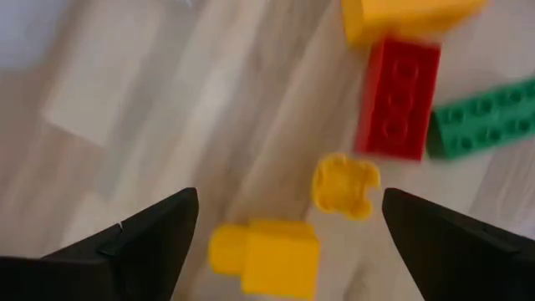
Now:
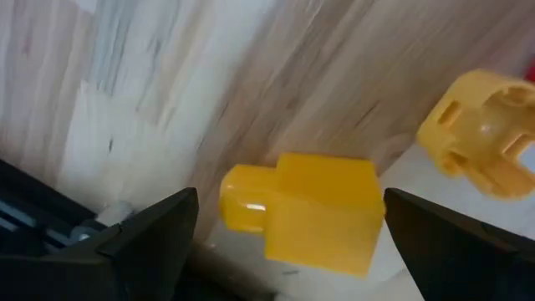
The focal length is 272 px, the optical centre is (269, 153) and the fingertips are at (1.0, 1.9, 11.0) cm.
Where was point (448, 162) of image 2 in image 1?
[327, 205]
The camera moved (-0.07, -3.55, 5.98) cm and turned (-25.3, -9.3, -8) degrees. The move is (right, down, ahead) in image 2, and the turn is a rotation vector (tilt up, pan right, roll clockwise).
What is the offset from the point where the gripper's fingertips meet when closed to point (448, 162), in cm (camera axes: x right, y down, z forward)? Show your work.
Same point in image 1: (327, 205)
Lens distortion: small
With the camera's turn undone = (327, 205) rotated by (25.3, 9.3, 8) degrees = (377, 94)
Shift in x = 377 - 448 = -71 px
Pixels from centre = 377 - 269 = 108 px
Depth = (focal length · move right - pixels from centre · move ahead) / shift = (272 · (-0.07) - 108 · 5.98) / (-71) = (-19.04 - 645.84) / (-71) = -664.88 / (-71) = 9.4 cm
Right of the camera = (x - centre x) · depth / focal length = (448 - 269) · 9.4 / 272 = 6.2 cm
Down from the camera = (y - centre y) · depth / focal length = (162 - 153) · 9.4 / 272 = 0.3 cm
From the fingertips = (right, down, depth) - fingertips = (6.2, 0.3, 9.4) - (1.0, 1.9, 11.0) = (5.2, -1.6, -1.6) cm
Between the fingers? no
